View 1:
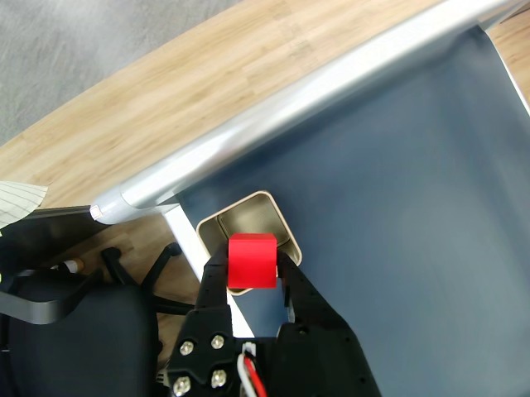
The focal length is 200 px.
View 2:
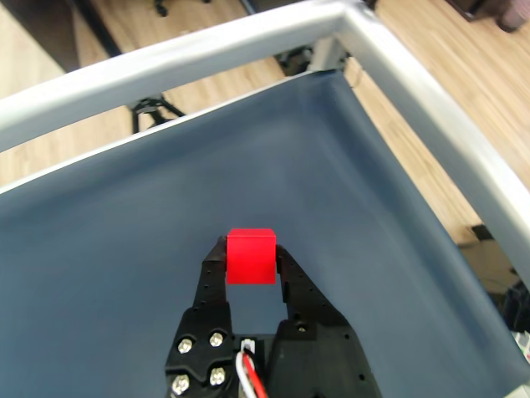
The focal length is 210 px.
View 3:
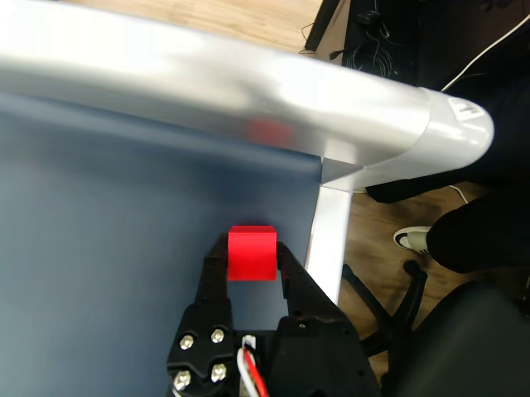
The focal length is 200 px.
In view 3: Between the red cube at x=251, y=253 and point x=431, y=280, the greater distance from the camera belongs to point x=431, y=280.
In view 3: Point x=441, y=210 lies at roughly 1.07 m from the camera.
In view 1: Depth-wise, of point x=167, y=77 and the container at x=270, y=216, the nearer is the container at x=270, y=216.
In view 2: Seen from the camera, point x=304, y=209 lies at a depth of 0.26 m.
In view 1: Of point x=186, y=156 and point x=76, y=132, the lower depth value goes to point x=186, y=156.
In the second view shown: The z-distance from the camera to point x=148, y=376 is 0.19 m.
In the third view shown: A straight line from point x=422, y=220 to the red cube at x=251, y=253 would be 1.24 m long.
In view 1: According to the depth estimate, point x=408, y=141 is 0.23 m from the camera.
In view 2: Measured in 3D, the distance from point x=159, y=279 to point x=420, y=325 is 0.29 m.
